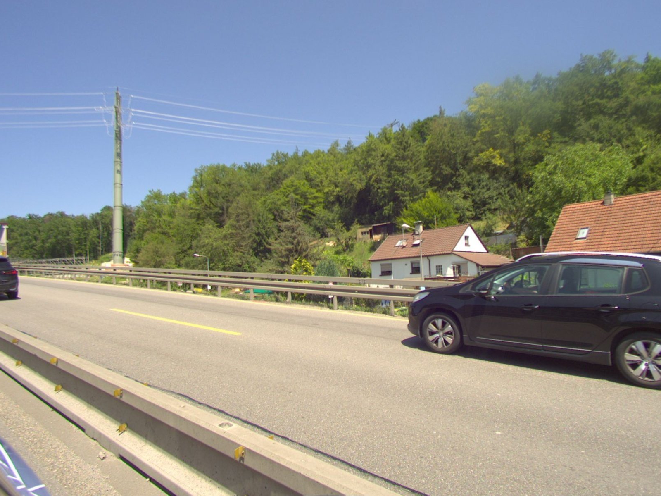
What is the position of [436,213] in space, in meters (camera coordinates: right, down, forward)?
(13.68, -4.39, 53.35)

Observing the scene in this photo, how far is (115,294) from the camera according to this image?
16.5m

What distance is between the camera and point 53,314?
10924mm

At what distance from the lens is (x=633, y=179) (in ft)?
120

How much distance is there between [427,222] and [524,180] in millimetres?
25023

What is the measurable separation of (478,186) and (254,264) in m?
41.1

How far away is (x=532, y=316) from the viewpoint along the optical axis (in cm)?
566

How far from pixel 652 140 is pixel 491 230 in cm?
2104

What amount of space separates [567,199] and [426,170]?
25.7 metres

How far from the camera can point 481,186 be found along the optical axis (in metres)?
63.4

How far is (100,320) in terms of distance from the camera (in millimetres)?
9874

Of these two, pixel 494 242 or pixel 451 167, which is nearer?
pixel 494 242

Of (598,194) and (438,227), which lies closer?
(598,194)

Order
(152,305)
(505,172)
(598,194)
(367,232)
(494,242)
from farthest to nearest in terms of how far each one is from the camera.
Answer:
1. (367,232)
2. (505,172)
3. (494,242)
4. (598,194)
5. (152,305)

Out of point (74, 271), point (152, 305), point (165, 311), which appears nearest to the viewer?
point (165, 311)

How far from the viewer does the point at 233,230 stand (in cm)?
7586

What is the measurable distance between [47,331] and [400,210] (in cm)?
5791

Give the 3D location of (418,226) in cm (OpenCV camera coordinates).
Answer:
(974, -234, 4561)

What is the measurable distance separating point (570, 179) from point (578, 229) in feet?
37.2

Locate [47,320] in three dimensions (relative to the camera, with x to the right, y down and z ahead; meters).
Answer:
(-6.81, 1.69, 9.93)

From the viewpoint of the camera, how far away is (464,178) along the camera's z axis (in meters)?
66.1

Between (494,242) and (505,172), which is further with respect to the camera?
(505,172)

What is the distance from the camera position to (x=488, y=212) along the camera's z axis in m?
63.2
